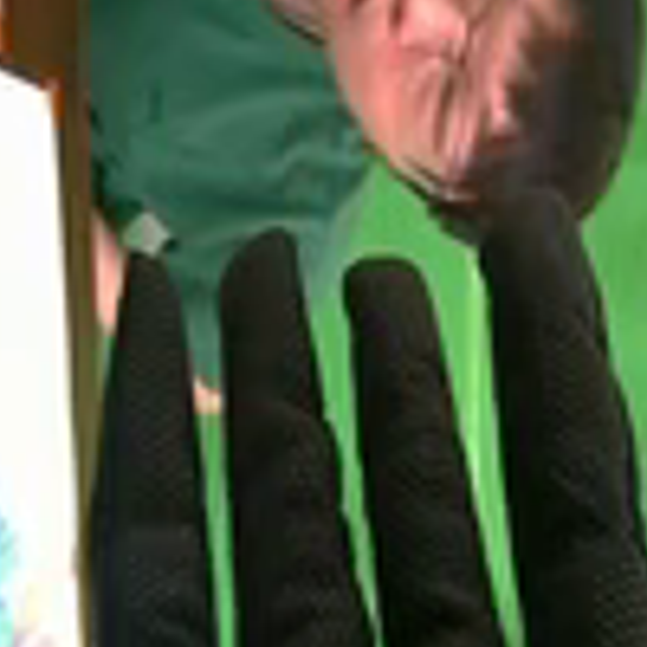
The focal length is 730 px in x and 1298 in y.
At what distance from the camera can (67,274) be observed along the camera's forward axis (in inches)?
17.76

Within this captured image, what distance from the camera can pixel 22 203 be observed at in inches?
15.65

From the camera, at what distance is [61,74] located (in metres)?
0.457

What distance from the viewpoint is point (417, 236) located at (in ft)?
4.687
